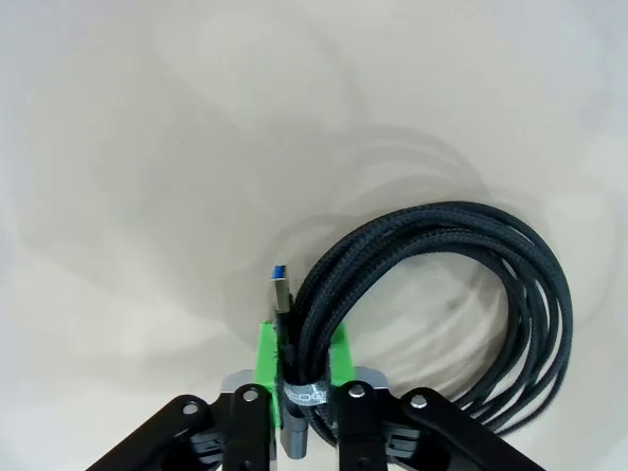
Range to the surface at (258, 260)? Use cm. Answer in JSON.
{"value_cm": 14.2}
Range to the blue-tipped plug at (276, 290)? Use cm. Answer in JSON.
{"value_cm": 13.8}
Range to the surface at (50, 296)? Use cm. Answer in JSON.
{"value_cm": 13.9}
Range to the surface at (496, 88)? Use cm. Answer in JSON.
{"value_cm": 12.8}
Range to the surface at (37, 200)? Use cm. Answer in JSON.
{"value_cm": 12.5}
Range to the surface at (375, 79)? Use cm. Answer in JSON.
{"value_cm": 12.4}
Next: the surface at (508, 340) or the surface at (261, 211), which is closer to the camera? Answer in JSON.
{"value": "surface at (261, 211)"}
Can you measure the surface at (37, 200) to the blue-tipped plug at (276, 290)? Use cm. Answer in JSON.
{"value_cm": 10.3}
